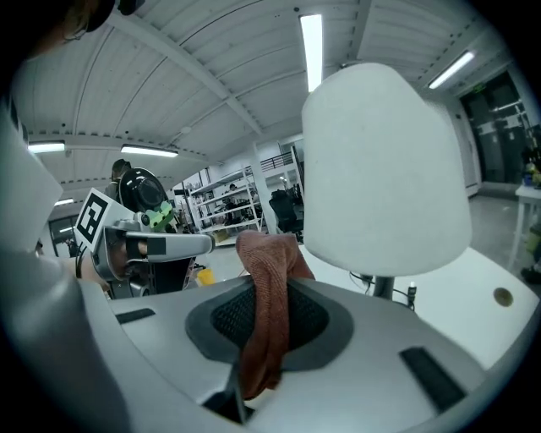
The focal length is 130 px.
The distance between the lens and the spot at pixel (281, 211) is 8.1ft.
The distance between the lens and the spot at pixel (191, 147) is 9.0ft.
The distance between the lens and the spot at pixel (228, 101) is 5.1ft.
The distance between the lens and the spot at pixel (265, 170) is 23.7ft.
